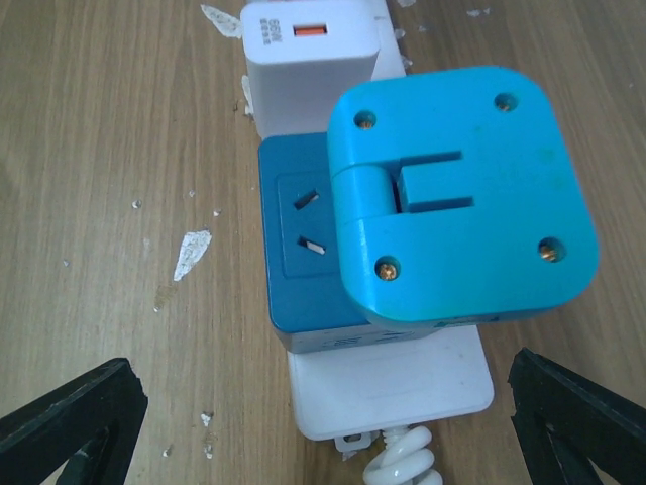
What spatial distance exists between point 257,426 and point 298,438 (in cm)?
1.8

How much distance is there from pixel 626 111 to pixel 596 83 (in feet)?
0.09

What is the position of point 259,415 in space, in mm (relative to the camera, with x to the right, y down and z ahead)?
(-28, 75, 172)

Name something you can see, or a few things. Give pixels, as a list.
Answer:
- coiled white cord [404, 465]

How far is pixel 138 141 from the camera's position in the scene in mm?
216

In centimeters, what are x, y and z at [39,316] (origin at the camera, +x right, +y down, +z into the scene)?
(-13.2, 3.4, 18.1)

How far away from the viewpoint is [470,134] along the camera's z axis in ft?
0.32

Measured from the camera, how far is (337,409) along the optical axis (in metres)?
0.15

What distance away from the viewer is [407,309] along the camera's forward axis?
3.30 inches

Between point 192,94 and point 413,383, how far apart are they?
0.20 metres

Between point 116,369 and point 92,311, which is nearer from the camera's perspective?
point 116,369

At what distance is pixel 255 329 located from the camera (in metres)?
0.18

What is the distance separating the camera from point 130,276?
190mm

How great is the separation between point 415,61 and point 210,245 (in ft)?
0.56

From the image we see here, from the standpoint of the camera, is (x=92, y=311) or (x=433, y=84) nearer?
(x=433, y=84)

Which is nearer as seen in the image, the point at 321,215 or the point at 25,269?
the point at 321,215

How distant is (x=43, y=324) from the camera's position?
0.590 ft

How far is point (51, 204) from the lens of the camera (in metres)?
0.20
